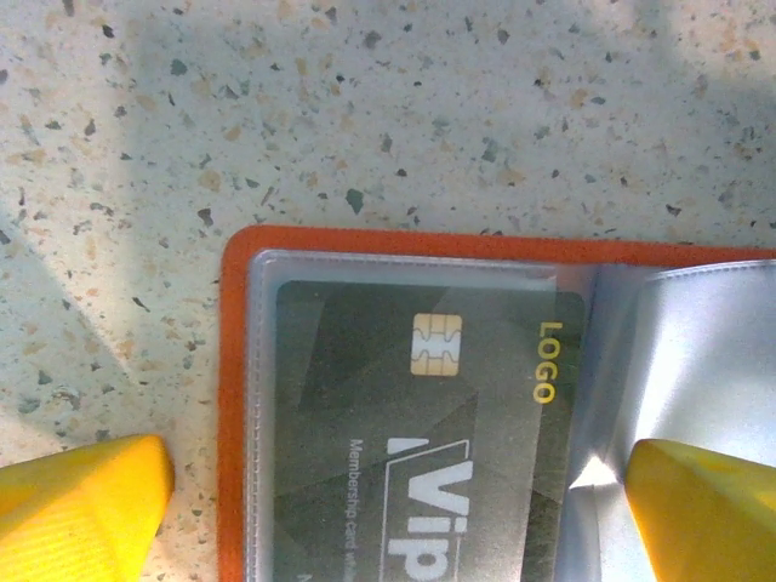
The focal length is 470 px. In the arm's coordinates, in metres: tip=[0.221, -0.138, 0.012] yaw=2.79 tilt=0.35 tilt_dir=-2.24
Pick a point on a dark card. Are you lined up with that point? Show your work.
Dark card: pixel (399, 411)
Going straight down, the gripper lands at: (394, 463)
Gap right in the image ≈ 0.000 m
Gap up in the image ≈ 0.012 m
Image right, in the arm's axes = (cos(yaw), sin(yaw)) = (cos(2.79), sin(2.79)) = (-0.939, 0.344)
Image up, in the arm's axes = (-sin(yaw), cos(yaw)) = (-0.344, -0.939)
Move = gap right × image right + gap up × image up = 0.000 × (-0.939, 0.344) + 0.012 × (-0.344, -0.939) = (-0.004, -0.011) m
Target = tip + move = (0.221, -0.138) + (-0.004, -0.011) = (0.217, -0.149) m
Length of the move = √((-0.004)² + (-0.011)²) = 0.012 m
Lined up (within 0.02 m)? 0.012 < 0.02, so yes
